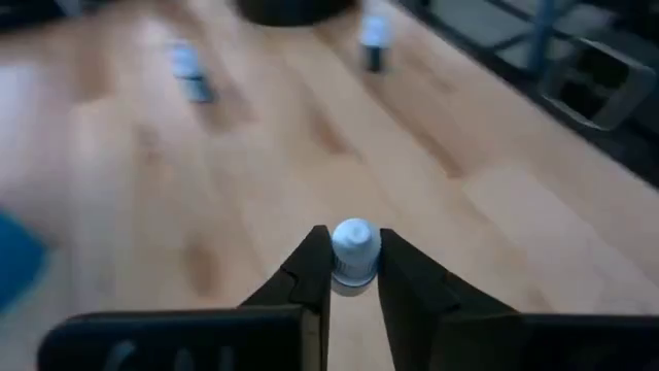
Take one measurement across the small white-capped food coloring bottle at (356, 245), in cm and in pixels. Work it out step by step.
Physical span: about 2.3 cm
Edges: (356, 218), (356, 295)
Apparent span = 295 - 218 = 77 px
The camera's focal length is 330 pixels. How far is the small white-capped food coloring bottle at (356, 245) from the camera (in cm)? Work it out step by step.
Distance from the camera = focal length * physical span / apparent span = 330 * 2.3 / 77 = 9.9 cm
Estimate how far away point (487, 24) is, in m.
0.309
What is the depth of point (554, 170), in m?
0.205
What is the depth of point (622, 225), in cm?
18.0
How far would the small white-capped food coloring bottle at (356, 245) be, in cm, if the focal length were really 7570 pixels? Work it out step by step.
Distance from the camera = focal length * physical span / apparent span = 7570 * 2.3 / 77 = 226.1 cm
